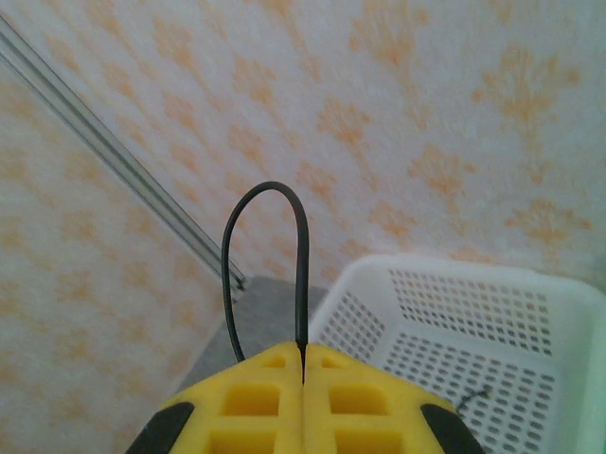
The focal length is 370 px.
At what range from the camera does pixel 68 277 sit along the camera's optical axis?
1.867 feet

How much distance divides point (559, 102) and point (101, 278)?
2.107ft

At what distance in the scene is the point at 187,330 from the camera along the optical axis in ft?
2.35

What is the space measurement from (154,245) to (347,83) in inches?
19.88

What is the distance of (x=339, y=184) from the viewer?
397mm

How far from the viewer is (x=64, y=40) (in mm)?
451

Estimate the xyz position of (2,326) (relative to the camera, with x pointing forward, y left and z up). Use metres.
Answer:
(0.513, 0.426, -0.144)

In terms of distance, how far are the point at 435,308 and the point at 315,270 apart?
20.4cm

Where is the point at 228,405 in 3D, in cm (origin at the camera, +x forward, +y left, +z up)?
(6.9, 1.5, -3.4)

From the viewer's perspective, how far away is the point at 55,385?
22.07 inches

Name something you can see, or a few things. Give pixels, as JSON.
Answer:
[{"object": "black cable", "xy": [301, 265]}]

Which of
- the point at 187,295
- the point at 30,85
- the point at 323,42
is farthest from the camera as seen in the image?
the point at 187,295

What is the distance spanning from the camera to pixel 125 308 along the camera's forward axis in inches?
24.86

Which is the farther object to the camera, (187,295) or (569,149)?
(187,295)

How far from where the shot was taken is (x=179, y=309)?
70.3 centimetres

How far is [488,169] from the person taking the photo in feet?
0.95

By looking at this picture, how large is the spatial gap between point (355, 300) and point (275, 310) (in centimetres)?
21.8

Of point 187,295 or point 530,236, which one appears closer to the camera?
point 530,236
